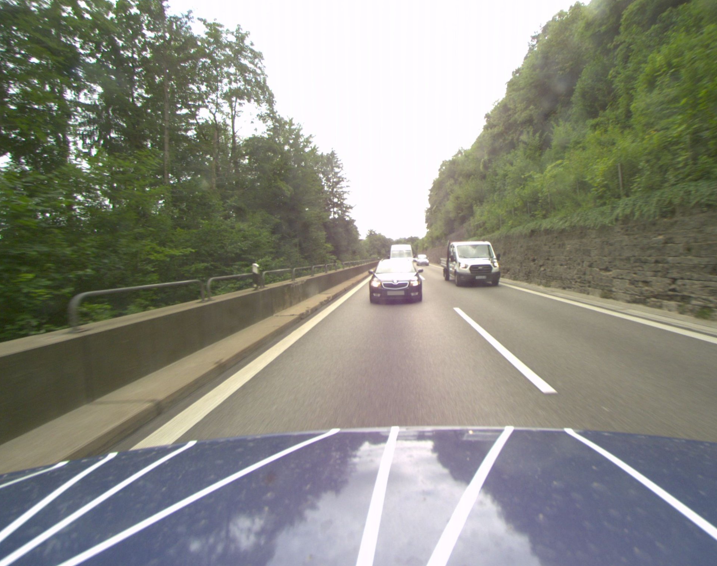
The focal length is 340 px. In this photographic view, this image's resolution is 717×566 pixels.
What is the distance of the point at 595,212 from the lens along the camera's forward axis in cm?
1057

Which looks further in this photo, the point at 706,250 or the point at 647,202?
the point at 647,202

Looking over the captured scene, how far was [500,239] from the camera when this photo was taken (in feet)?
69.3

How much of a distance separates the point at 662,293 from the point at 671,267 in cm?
63

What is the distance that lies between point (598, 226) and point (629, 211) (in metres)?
1.44

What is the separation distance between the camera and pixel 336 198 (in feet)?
186

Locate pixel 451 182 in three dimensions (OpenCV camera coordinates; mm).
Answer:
(20856, -22219, 71531)

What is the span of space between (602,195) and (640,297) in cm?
453

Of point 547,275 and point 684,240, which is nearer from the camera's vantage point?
point 684,240

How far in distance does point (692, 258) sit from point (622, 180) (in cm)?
442

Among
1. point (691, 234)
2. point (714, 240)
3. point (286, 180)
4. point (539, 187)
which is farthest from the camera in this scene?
point (286, 180)

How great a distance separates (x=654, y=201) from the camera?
779 centimetres

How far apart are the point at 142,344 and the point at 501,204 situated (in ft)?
87.8

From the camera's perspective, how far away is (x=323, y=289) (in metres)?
14.3

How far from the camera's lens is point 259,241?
21.1 meters

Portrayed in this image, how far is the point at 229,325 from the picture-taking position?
6.68m

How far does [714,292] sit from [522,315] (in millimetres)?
3753

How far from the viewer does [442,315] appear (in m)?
8.94

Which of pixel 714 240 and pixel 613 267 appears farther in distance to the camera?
pixel 613 267

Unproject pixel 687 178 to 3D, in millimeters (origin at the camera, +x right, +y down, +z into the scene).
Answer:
(7933, -2481, 7113)

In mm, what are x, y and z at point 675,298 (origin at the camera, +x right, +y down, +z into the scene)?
(7099, 365, 6822)

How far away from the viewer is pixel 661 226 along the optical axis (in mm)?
7580

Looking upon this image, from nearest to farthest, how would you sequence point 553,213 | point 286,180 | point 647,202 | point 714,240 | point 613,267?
point 714,240 → point 647,202 → point 613,267 → point 553,213 → point 286,180
